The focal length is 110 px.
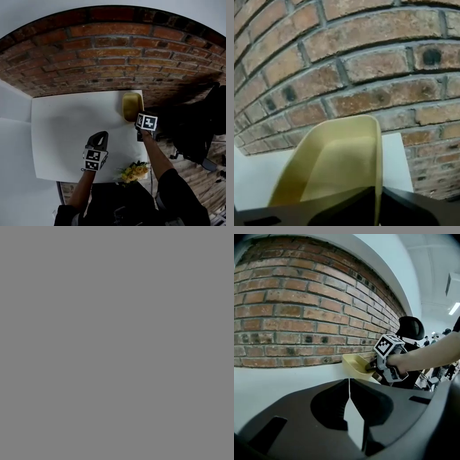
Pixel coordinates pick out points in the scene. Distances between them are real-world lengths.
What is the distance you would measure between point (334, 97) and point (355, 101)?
4.4 centimetres

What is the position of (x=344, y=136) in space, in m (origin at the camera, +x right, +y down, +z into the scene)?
(-0.005, 0.040, 0.188)

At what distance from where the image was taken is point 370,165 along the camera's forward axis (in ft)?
0.442

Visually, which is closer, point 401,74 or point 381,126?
point 401,74

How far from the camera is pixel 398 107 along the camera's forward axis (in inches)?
8.02

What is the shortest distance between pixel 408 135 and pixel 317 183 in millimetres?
215

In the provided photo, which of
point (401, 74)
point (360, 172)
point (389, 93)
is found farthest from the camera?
point (389, 93)

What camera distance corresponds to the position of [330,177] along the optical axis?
0.147 m

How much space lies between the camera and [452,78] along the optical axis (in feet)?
0.471

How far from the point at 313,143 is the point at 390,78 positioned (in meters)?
0.169

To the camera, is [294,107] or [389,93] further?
[294,107]

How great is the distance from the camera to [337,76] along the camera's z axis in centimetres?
20.8

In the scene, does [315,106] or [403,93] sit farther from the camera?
[315,106]

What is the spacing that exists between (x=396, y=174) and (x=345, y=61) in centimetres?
21.0

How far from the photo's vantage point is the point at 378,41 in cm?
16.3

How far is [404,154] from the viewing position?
17.1 cm

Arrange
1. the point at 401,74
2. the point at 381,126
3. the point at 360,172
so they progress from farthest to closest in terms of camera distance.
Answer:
the point at 381,126 > the point at 401,74 > the point at 360,172

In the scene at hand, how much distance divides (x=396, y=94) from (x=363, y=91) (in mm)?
63

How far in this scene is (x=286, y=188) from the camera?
0.125m

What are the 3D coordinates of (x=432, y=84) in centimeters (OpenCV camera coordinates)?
(15.1, -6.2, 16.3)

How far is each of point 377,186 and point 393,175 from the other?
8.5 cm

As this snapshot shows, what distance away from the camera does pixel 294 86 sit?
0.239 meters

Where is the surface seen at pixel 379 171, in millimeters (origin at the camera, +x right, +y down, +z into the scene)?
(29, 56, 91)
